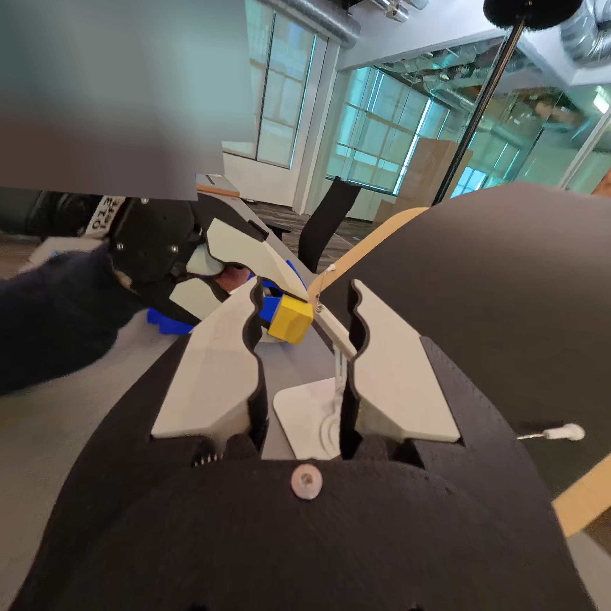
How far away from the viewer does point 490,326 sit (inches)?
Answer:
Somewhere near 9.6 inches.
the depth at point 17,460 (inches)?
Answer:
I'd say 10.5 inches.
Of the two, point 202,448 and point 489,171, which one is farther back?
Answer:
Point 489,171 is farther.
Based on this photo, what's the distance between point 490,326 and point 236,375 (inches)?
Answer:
It's about 10.2 inches.
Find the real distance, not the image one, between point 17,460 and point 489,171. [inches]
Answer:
Looks like 253.4 inches.
